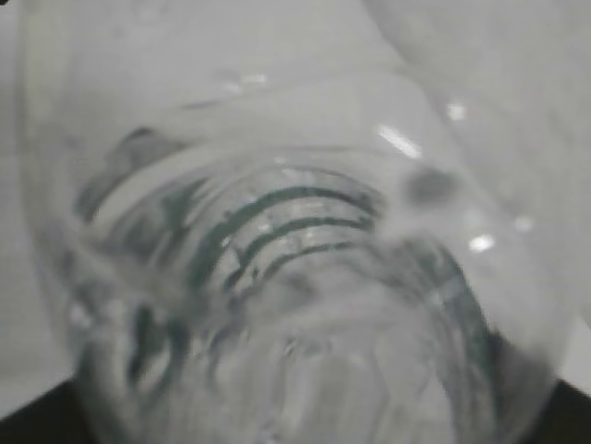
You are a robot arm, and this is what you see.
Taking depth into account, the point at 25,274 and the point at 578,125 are 39.2 cm apart.
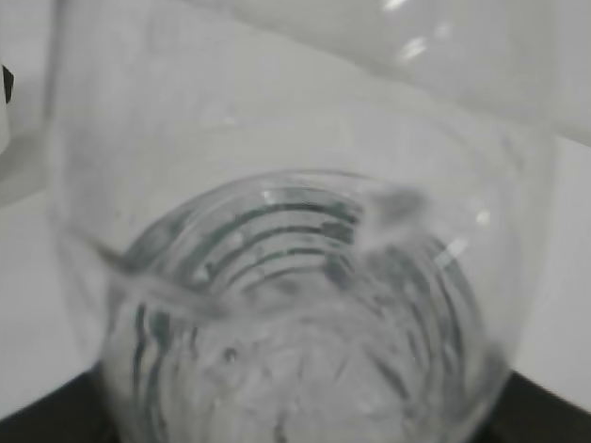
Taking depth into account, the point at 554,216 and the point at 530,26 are 18.9 cm apart.
